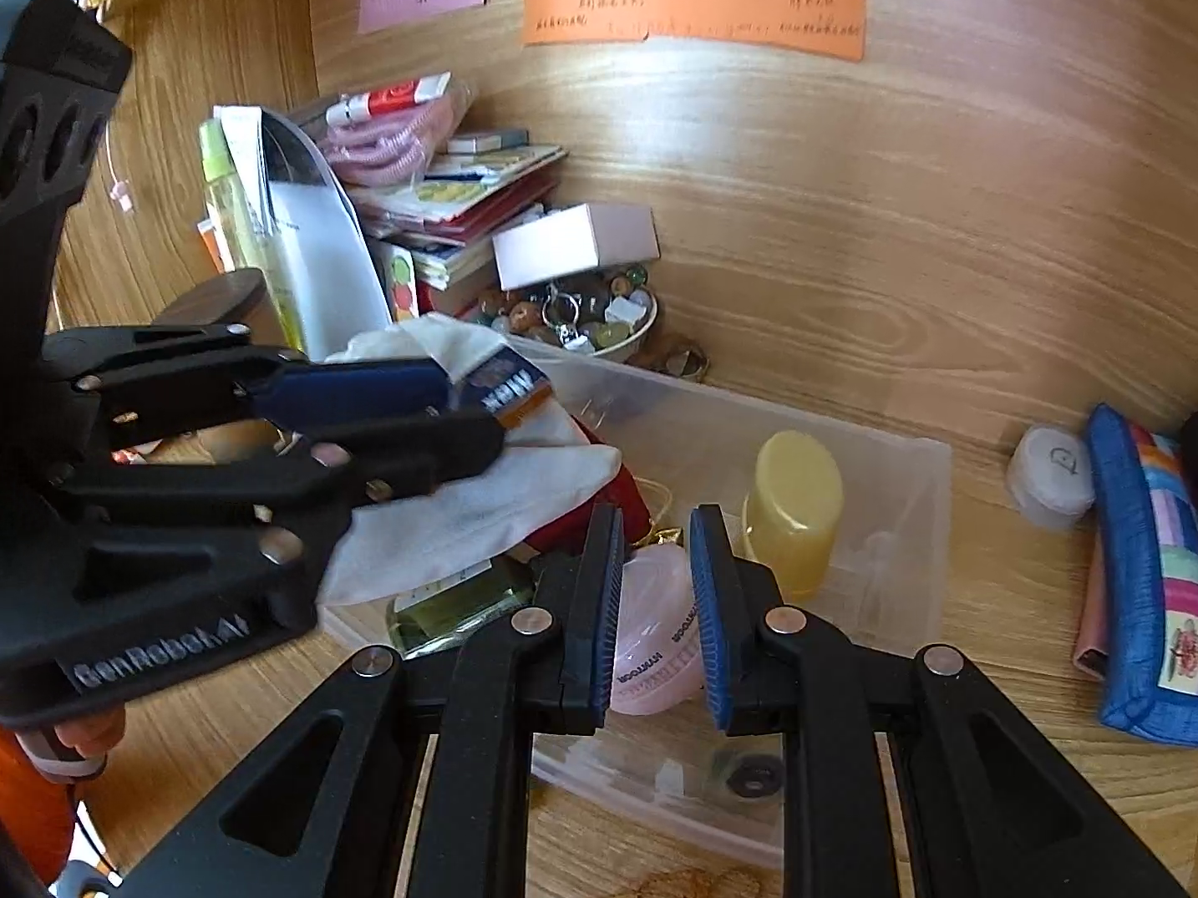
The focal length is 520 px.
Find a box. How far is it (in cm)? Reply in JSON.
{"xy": [596, 234], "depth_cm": 25.7}
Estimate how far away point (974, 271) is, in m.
0.237
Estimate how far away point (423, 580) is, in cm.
13.4
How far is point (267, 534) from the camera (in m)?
0.065
